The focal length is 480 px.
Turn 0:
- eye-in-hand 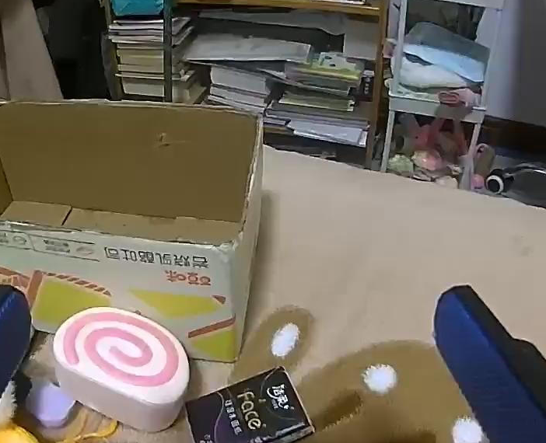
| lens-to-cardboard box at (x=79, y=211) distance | 41.7 centimeters |
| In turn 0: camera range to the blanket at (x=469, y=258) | 39.1 centimeters |
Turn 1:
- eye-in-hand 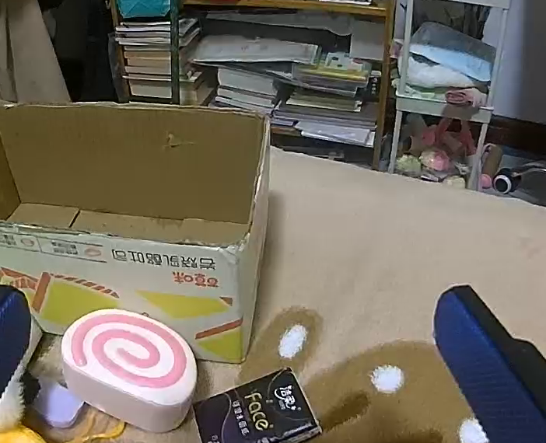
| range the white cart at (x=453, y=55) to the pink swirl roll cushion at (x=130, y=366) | 86.8 centimeters |
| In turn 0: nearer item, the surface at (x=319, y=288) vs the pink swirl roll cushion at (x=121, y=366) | The pink swirl roll cushion at (x=121, y=366) |
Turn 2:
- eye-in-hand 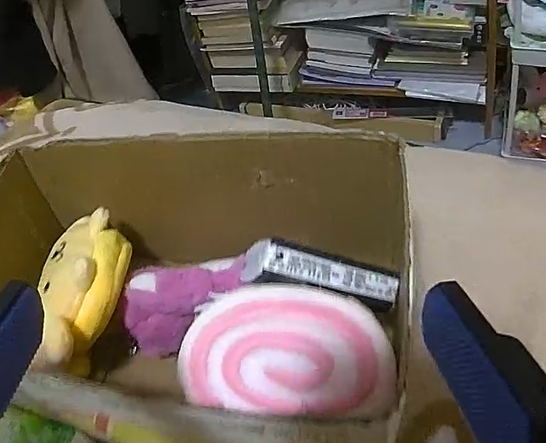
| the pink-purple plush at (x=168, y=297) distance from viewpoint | 24.9 centimeters |
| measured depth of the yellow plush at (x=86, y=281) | 24.5 centimeters |
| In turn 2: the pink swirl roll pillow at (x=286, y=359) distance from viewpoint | 16.2 centimeters |
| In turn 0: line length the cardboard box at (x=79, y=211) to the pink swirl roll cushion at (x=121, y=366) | 21.2 centimeters |
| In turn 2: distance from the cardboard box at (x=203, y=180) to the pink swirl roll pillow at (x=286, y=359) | 14.1 centimeters |
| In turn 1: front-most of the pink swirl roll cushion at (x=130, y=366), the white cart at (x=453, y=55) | The pink swirl roll cushion |
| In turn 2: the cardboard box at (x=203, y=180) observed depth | 27.4 centimeters |
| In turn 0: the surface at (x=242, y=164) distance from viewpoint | 37.6 centimeters |
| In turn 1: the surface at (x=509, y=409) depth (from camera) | 7.6 centimeters |
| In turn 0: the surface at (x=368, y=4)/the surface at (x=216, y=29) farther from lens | The surface at (x=216, y=29) |
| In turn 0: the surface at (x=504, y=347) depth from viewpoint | 8.3 centimeters |
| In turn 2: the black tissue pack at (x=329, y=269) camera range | 20.5 centimeters |
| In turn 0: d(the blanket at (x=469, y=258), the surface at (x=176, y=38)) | 92.2 centimeters |
